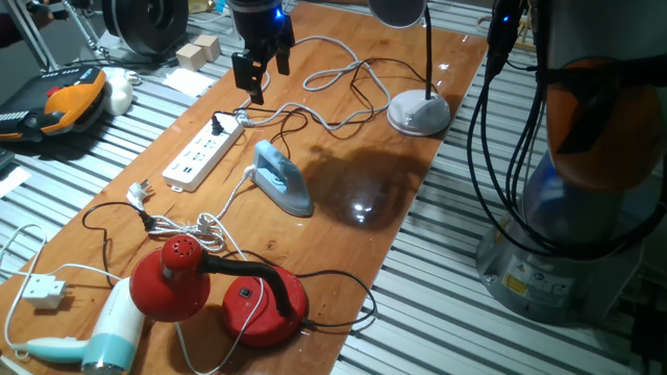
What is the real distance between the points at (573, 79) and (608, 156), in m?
0.086
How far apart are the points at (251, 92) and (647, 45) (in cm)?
54.8
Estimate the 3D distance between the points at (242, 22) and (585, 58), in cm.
46.9
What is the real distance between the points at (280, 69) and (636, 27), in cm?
56.2
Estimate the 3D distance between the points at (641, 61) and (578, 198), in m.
0.156
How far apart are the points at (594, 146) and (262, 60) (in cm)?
49.3
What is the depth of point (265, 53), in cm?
75.7
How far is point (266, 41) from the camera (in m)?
0.759
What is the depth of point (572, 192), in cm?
53.4
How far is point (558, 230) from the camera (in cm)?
65.8
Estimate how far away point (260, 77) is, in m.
0.773
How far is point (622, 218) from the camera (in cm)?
65.0
